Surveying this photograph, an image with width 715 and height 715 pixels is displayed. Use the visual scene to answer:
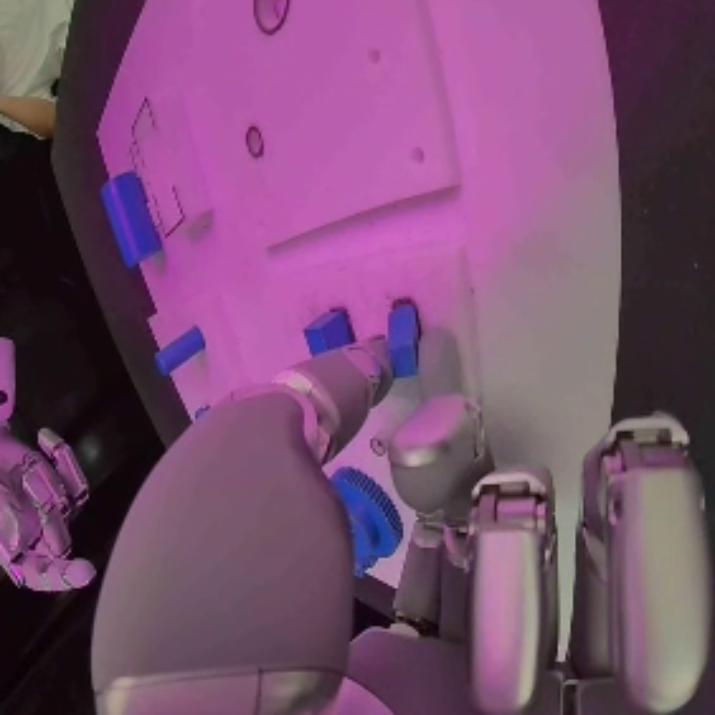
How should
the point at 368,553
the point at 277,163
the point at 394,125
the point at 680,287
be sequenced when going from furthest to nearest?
the point at 368,553 → the point at 277,163 → the point at 394,125 → the point at 680,287

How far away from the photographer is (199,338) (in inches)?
9.77

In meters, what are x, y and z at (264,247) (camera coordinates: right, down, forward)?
(-0.048, -0.047, 0.177)

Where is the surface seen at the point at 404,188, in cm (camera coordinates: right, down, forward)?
(1.6, -4.9, 12.0)

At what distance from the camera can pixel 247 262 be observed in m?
0.20

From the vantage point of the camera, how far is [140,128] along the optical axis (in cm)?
18.9

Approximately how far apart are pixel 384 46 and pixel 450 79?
2.5cm

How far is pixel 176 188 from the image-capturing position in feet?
0.60

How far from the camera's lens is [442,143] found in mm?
107

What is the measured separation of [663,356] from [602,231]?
0.04 metres

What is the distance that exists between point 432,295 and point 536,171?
0.05 m

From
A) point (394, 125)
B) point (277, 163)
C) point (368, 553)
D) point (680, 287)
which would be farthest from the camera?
point (368, 553)

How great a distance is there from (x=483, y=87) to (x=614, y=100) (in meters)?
0.04

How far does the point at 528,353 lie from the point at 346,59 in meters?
0.11

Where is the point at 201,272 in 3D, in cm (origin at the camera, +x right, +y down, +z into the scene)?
(-11.2, -5.2, 23.6)

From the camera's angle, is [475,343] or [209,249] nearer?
[475,343]

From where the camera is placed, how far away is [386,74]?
0.11 meters

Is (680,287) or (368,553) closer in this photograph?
(680,287)

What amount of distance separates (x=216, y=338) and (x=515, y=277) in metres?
0.20

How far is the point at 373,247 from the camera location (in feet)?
0.47

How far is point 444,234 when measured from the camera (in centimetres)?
12.2

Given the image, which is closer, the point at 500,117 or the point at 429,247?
the point at 500,117

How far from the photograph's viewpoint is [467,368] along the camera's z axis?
129 mm
